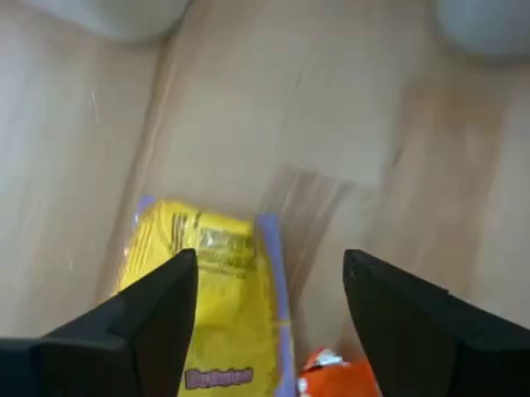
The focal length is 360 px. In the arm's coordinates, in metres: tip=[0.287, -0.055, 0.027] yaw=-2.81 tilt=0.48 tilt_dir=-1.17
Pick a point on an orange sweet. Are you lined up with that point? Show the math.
Orange sweet: pixel (330, 375)
Spot straight below the gripper: (268, 261)
Offset right in the picture ≈ 0.021 m
Offset up in the picture ≈ -0.039 m
Picture right, in the arm's axes = (cos(yaw), sin(yaw)) = (cos(-2.81), sin(-2.81)) = (-0.946, -0.326)
Picture up, in the arm's axes = (-sin(yaw), cos(yaw)) = (0.326, -0.946)
Move = offset right · picture right + offset up · picture up = 0.021 · (-0.946, -0.326) + (-0.039) · (0.326, -0.946) = (-0.033, 0.030) m
New position = tip + move = (0.287, -0.055) + (-0.033, 0.030) = (0.254, -0.025) m
Length of the move = √((-0.033)² + 0.030²) = 0.045 m
Lined up (within 0.02 m)? 0.045 ≥ 0.02, so no
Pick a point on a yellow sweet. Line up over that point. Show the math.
Yellow sweet: pixel (209, 303)
Spot straight below the gripper: (268, 261)
Offset right in the picture ≈ -0.022 m
Offset up in the picture ≈ -0.014 m
Picture right, in the arm's axes = (cos(yaw), sin(yaw)) = (cos(-2.81), sin(-2.81)) = (-0.946, -0.326)
Picture up, in the arm's axes = (-sin(yaw), cos(yaw)) = (0.326, -0.946)
Move = offset right · picture right + offset up · picture up = -0.022 · (-0.946, -0.326) + (-0.014) · (0.326, -0.946) = (0.016, 0.020) m
New position = tip + move = (0.287, -0.055) + (0.016, 0.020) = (0.303, -0.035) m
Length of the move = √(0.016² + 0.020²) = 0.026 m
Lined up already (within 0.02 m)? 0.026 ≥ 0.02, so no
